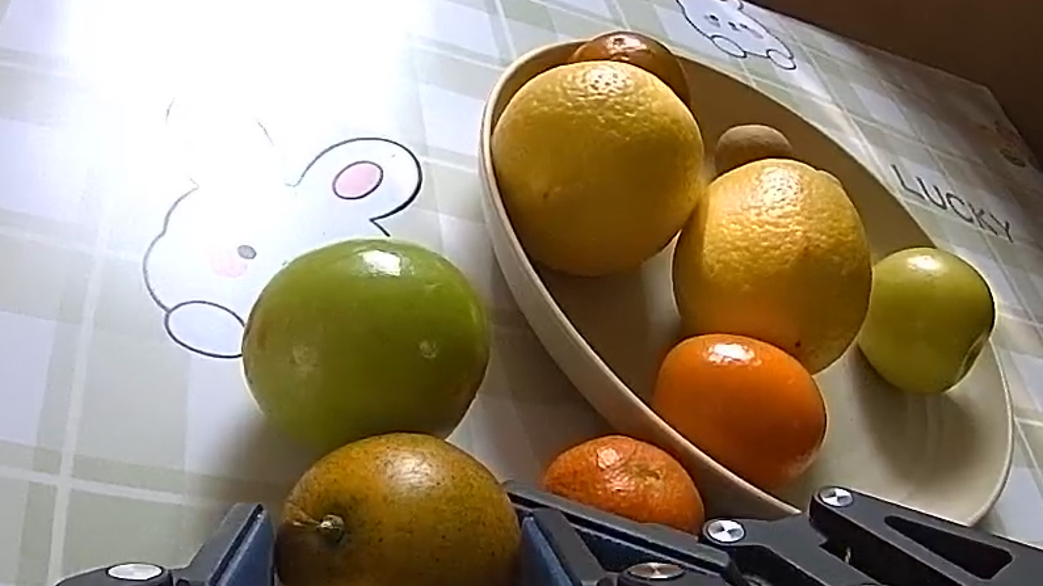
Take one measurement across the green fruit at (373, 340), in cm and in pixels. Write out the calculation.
Real size: about 4.7 cm
Endpoints: (241, 356), (488, 327)
Size in the image = sqrt((488 - 241)^2 + (356 - 327)^2) = 249 px
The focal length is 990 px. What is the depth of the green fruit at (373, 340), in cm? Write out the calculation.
Distance = focal length * real size / size in the image = 990 * 4.7 / 249 = 18.7 cm
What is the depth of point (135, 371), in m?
0.199
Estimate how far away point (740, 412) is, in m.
0.209
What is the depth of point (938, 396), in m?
0.289
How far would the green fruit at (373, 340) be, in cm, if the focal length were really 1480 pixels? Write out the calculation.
Distance = focal length * real size / size in the image = 1480 * 4.7 / 249 = 27.9 cm
